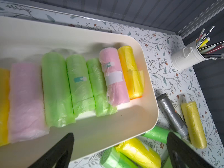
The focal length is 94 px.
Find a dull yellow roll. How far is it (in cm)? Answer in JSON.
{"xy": [193, 125], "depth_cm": 35.4}
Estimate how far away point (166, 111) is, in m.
0.327
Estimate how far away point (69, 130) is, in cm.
22.1
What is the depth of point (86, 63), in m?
0.250
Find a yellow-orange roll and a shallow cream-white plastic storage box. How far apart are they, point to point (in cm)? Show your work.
Yellow-orange roll: at (130, 69), depth: about 24.0 cm
Shallow cream-white plastic storage box: at (116, 125), depth: about 25.6 cm
Offset in the image plane: about 14.4 cm
Depth offset = 25.6 - 24.0 = 1.6 cm
Straight-line distance = sqrt(offset in the image plane^2 + depth offset^2) = sqrt(14.4^2 + 1.6^2) = 14.5 cm
